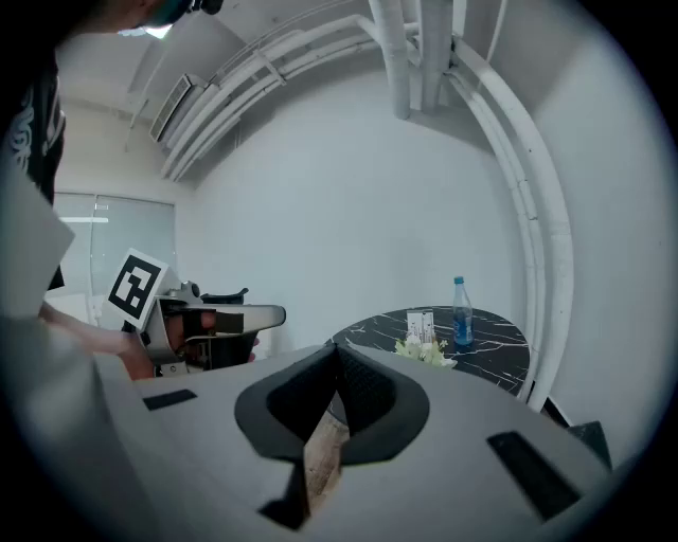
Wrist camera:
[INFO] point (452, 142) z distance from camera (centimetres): 73.3
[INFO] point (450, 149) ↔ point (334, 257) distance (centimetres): 105.3
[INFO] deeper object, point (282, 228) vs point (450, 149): point (282, 228)
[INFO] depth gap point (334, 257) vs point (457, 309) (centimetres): 62.1
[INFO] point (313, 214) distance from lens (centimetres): 109.8
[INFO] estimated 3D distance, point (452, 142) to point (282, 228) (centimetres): 135.5
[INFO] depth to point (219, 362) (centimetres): 14.5
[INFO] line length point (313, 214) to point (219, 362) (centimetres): 107.7
